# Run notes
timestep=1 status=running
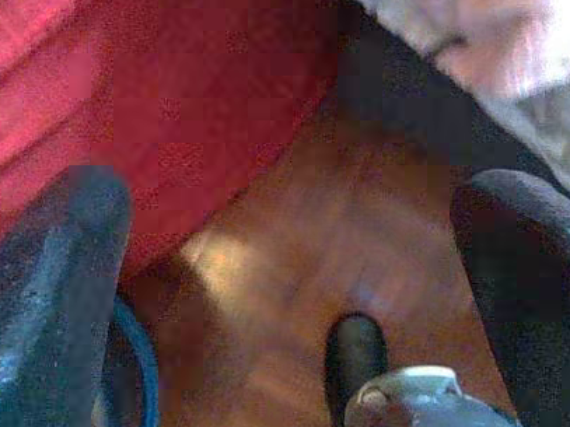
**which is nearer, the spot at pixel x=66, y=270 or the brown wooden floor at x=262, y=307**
The spot at pixel x=66, y=270 sits closer.

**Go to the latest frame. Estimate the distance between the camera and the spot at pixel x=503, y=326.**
Depth: 91mm.

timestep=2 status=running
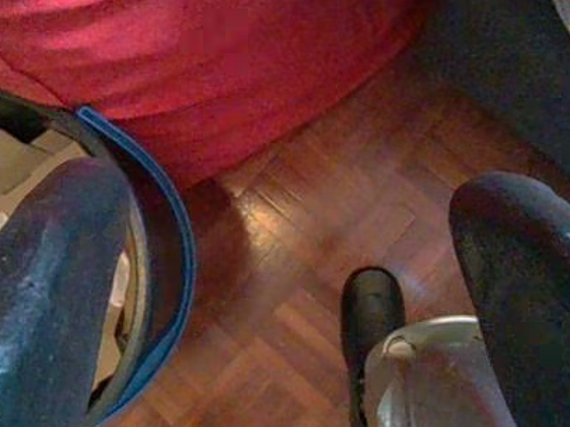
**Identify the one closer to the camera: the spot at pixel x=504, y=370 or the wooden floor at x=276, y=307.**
The spot at pixel x=504, y=370, it seems.

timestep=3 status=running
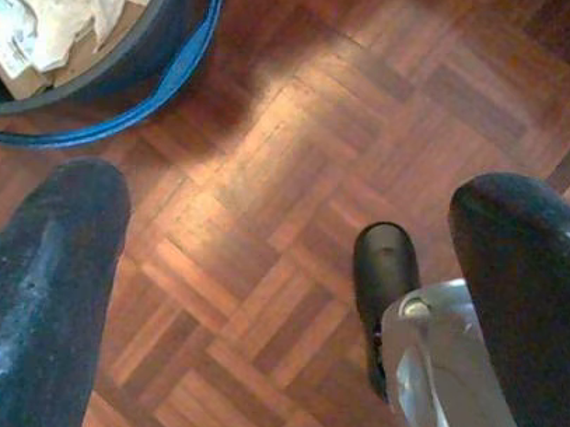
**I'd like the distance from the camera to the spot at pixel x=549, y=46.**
Looks like 643mm.

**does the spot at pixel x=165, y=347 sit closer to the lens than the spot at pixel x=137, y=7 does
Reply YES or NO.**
NO

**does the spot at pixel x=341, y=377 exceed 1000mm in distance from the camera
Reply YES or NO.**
NO

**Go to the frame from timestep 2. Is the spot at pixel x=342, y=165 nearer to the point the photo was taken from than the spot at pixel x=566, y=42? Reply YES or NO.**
NO

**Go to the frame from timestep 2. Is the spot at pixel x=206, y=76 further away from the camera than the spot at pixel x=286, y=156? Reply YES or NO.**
NO

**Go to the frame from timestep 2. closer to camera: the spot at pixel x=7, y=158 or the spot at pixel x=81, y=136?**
It's the spot at pixel x=81, y=136.

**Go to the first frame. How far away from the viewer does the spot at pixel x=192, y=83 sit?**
The depth is 419mm.

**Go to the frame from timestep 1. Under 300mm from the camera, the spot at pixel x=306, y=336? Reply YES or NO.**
NO

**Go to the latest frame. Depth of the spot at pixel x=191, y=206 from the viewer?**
It's about 670mm away.

